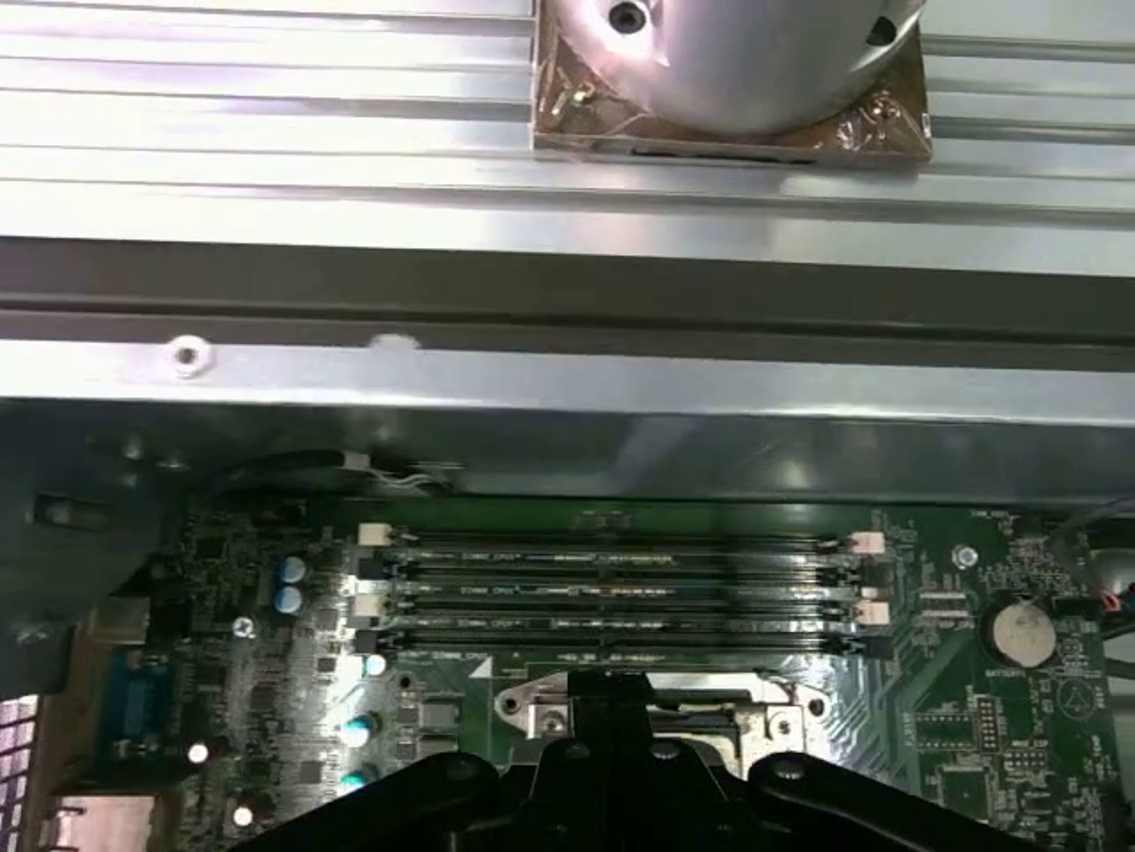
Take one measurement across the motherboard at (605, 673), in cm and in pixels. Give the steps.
True size: about 30.8 cm
Edges: (112, 674), (1103, 672)
Size in the image = sqrt((1103 - 112)^2 + (674 - 672)^2) = 991 px
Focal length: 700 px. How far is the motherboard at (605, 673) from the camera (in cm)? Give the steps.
Distance from the camera = focal length * true size / size in the image = 700 * 30.8 / 991 = 21.8 cm
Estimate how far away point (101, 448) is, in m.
0.149
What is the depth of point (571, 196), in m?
0.279
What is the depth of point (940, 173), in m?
0.287
